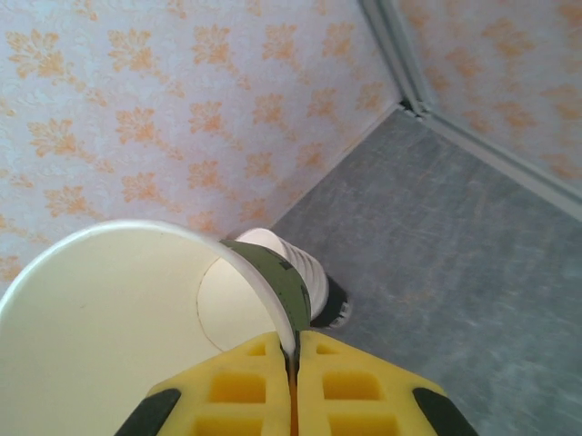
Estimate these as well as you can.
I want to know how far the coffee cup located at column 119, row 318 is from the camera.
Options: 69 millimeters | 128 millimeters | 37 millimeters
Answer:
128 millimeters
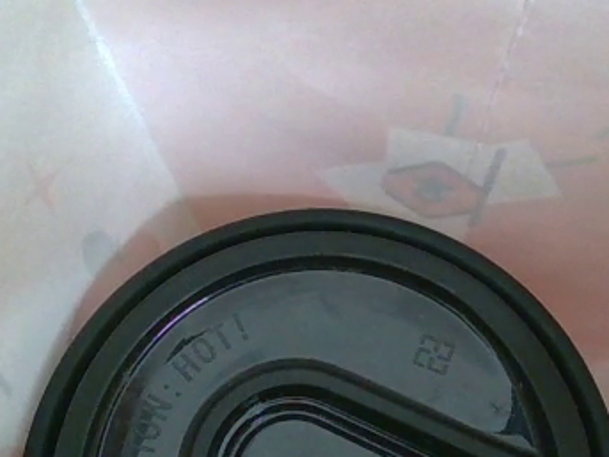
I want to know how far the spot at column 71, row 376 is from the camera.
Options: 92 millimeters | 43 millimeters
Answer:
92 millimeters
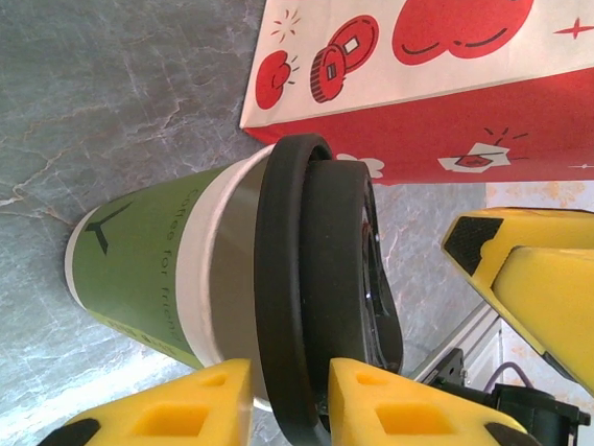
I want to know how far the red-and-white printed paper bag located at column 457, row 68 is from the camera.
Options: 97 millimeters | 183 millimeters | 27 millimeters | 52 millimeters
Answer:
183 millimeters
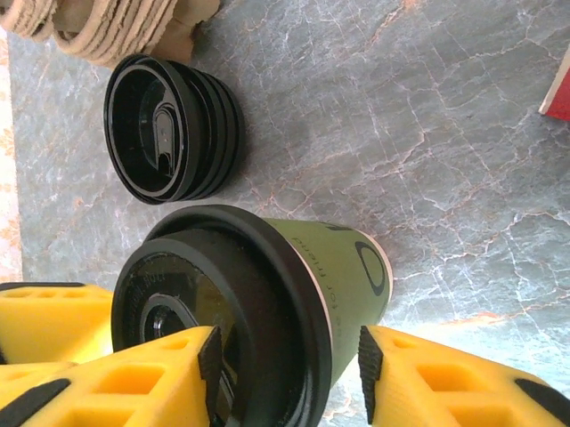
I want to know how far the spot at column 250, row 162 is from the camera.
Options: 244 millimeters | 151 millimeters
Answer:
244 millimeters
